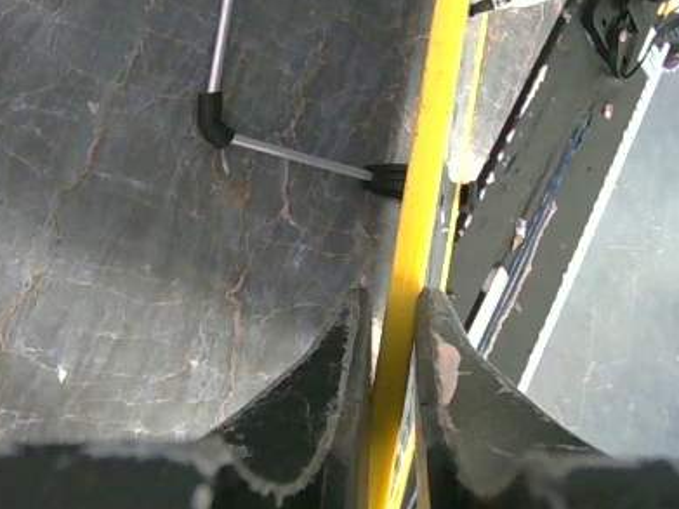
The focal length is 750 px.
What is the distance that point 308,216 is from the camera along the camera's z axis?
378mm

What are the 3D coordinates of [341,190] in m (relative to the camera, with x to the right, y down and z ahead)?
(0.002, -0.034, 0.389)

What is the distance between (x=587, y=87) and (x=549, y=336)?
0.596ft

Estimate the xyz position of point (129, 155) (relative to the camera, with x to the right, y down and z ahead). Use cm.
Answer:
(-8.5, -4.1, 31.3)

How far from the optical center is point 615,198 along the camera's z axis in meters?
0.571

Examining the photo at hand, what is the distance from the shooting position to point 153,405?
0.336 metres

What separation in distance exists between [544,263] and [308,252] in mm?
207

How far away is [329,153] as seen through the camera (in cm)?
38.0

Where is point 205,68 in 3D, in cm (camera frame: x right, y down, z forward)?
(-5.8, -8.1, 33.0)

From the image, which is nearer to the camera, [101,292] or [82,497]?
[82,497]

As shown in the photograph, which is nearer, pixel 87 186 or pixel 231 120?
pixel 87 186

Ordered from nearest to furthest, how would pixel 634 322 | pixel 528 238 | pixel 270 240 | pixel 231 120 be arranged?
pixel 231 120 < pixel 270 240 < pixel 528 238 < pixel 634 322

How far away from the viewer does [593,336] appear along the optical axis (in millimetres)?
568

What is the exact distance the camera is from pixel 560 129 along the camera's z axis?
511 mm

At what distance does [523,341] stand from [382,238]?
0.505 ft

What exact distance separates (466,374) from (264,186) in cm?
26.8

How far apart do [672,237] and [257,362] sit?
0.436 meters

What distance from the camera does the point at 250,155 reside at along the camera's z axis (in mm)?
351

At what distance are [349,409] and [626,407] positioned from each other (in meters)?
0.588

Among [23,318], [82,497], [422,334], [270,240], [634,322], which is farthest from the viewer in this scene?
[634,322]

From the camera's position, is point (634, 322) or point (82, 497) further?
point (634, 322)

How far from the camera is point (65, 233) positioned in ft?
0.988

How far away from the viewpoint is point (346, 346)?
112 millimetres
